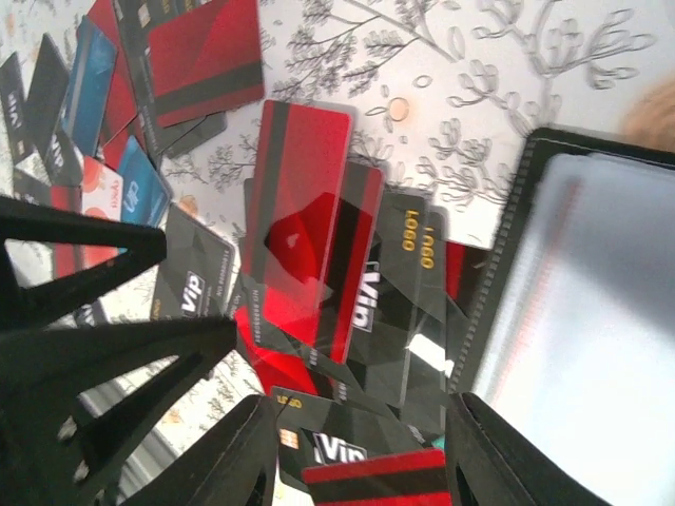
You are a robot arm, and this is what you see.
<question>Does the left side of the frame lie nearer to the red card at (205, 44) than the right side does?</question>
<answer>Yes.</answer>
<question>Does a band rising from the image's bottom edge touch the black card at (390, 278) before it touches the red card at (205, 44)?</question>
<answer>Yes.</answer>
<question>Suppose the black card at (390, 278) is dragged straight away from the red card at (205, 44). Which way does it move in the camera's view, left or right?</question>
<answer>Right.</answer>
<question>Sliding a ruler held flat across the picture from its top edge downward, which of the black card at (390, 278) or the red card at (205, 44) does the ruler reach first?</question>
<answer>The red card.</answer>
